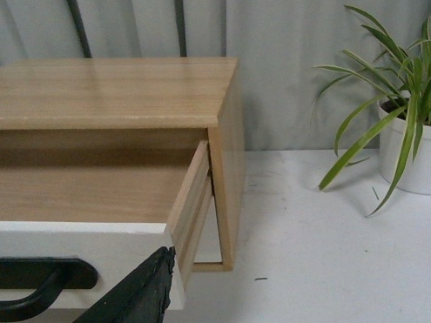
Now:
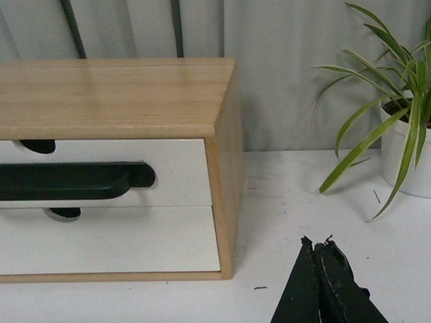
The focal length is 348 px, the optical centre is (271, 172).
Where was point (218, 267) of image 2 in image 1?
[219, 259]
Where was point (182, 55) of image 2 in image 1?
[185, 55]
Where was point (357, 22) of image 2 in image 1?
[355, 23]
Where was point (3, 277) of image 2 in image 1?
hidden
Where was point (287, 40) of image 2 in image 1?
[288, 41]
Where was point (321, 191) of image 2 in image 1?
[321, 188]
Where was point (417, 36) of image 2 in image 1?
[414, 37]
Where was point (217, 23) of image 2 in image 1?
[219, 24]
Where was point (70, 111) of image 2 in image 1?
[78, 103]
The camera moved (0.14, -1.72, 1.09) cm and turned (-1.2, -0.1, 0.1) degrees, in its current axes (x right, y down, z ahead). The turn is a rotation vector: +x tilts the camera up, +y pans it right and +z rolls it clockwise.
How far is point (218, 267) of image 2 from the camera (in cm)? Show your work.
Same point in image 1: (219, 259)
Lens distortion: small
Without the rotation = (219, 259) rotated by (1.2, 0.1, -0.1) degrees = (220, 251)
Shift in y = 251 - 267 = -16 px
Pixels from centre = 251 - 172 = 79 px
Depth = (focal length * move down - pixels from centre * move ahead) / shift = (348 * (-1.72) - 79 * 1.09) / (-16) = (-598.56 - 86.11) / (-16) = -684.67 / (-16) = 42.8 cm
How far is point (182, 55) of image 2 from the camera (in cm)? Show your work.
Same point in image 1: (185, 55)
Lens distortion: small
Without the rotation = (185, 55) rotated by (1.2, 0.1, -0.1) degrees = (185, 47)
Shift in y = 47 - 55 = -8 px, too small to triangulate
Estimated depth ≈ 58.7 cm
